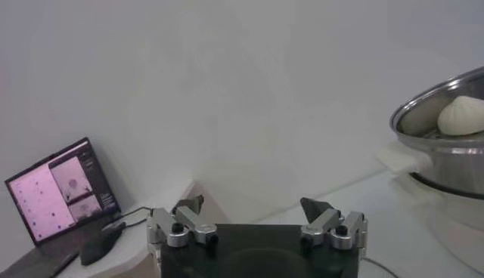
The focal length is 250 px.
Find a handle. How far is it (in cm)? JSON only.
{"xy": [404, 159], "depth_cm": 33.3}
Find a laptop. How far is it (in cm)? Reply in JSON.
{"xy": [66, 202], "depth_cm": 78.2}
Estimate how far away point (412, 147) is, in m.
0.34
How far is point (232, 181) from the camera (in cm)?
74.2
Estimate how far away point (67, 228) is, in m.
0.79
